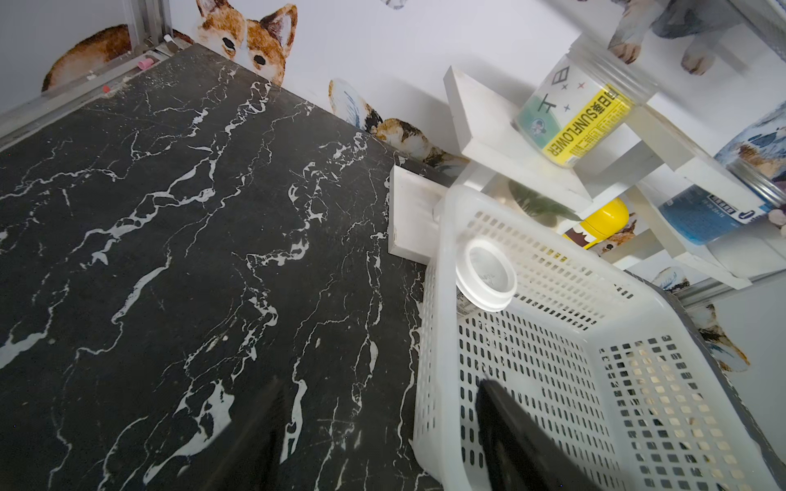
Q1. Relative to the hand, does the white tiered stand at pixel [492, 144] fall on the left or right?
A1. Right.

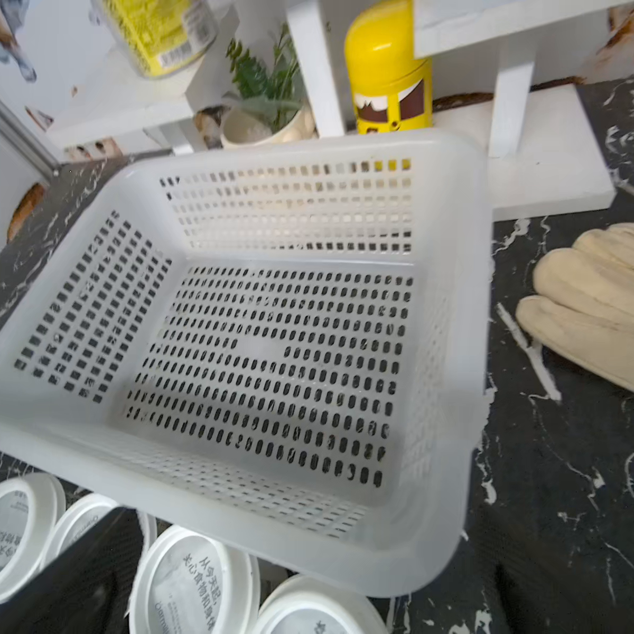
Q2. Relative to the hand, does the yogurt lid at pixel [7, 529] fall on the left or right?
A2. Left.

